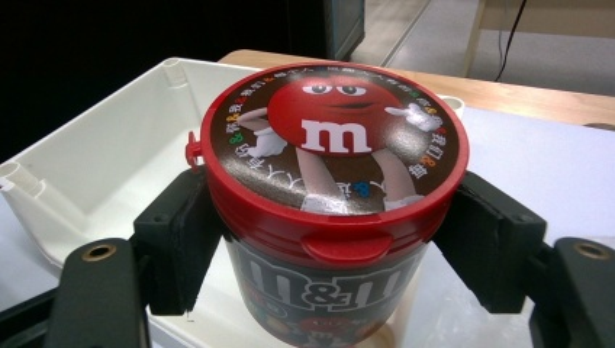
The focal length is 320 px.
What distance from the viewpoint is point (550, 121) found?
0.317m

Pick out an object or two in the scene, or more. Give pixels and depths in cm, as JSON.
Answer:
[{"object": "tray", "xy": [95, 158], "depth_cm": 28.1}, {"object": "tub", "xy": [329, 202], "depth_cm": 6.3}]

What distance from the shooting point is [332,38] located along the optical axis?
1472 millimetres

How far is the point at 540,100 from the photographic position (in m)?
0.376

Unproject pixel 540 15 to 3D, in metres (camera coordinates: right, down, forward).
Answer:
(0.852, -0.578, 1.142)

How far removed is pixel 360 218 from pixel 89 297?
49 millimetres

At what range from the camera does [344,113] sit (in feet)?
0.269

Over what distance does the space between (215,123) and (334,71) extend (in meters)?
0.040

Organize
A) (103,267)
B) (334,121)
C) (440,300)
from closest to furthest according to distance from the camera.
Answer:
(103,267)
(334,121)
(440,300)

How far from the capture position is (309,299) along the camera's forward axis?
0.076m

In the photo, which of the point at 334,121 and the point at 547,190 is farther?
the point at 547,190

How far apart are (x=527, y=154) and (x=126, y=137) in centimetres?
37.9

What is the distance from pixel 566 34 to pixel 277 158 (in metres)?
1.532

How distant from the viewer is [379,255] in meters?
0.062

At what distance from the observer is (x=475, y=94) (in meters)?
0.398

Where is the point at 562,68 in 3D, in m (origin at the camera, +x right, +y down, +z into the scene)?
(1.264, -0.519, 1.550)

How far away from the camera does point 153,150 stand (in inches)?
13.12
